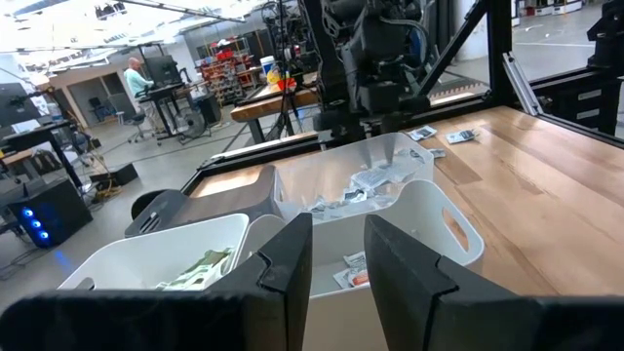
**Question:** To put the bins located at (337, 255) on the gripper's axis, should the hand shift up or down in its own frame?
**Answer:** Move the gripper down.

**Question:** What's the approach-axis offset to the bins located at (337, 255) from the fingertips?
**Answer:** 22.0 centimeters from the fingertips.

